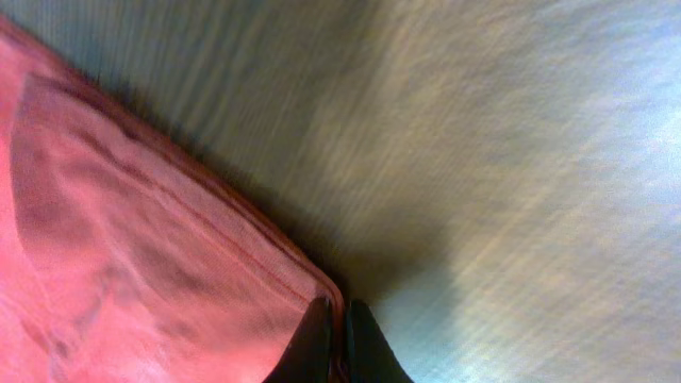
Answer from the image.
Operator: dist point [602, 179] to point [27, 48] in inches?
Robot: 7.2 in.
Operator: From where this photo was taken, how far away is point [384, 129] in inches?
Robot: 3.2 in.
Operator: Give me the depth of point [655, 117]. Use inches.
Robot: 2.4 in.
